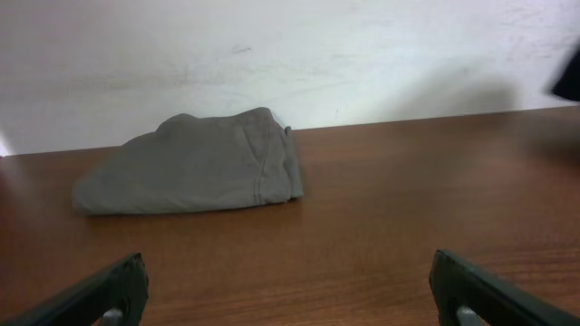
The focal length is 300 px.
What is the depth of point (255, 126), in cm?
55.1
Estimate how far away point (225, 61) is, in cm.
56.0
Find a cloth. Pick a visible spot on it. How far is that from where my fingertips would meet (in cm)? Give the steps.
Where the fingertips would meet: pixel (287, 268), depth ≈ 9.5 cm
Cloth: pixel (212, 163), depth ≈ 46.1 cm
Forward = object depth − fingertip depth = 46.1 − 9.5 = 36.6 cm
Right of the fingertips ≈ -12.2 cm
Down from the fingertips ≈ -3.5 cm
Straight-line distance = √(forward² + right² + down²) = √(36.6² + (-12.2)² + (-3.5)²) = 38.7 cm
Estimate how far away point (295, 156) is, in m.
0.493
